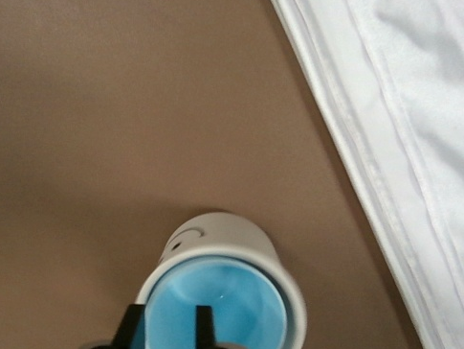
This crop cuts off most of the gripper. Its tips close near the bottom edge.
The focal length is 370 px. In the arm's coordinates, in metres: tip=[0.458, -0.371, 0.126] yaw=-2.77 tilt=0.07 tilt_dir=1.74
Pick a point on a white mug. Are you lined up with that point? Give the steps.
White mug: at (222, 237)
Where the gripper would land: (180, 261)
Gap right in the image ≈ 0.026 m
Gap up in the image ≈ 0.036 m
Image right, in the arm's axes = (cos(yaw), sin(yaw)) = (cos(-2.77), sin(-2.77)) = (-0.932, -0.363)
Image up, in the arm's axes = (-sin(yaw), cos(yaw)) = (0.363, -0.932)
Move = gap right × image right + gap up × image up = 0.026 × (-0.932, -0.363) + 0.036 × (0.363, -0.932) = (-0.011, -0.043) m
Goal = tip + move = (0.458, -0.371) + (-0.011, -0.043) = (0.447, -0.414) m
Distance to move = √((-0.011)² + (-0.043)²) = 0.044 m
Lined up (within 0.02 m)? 0.044 ≥ 0.02, so no
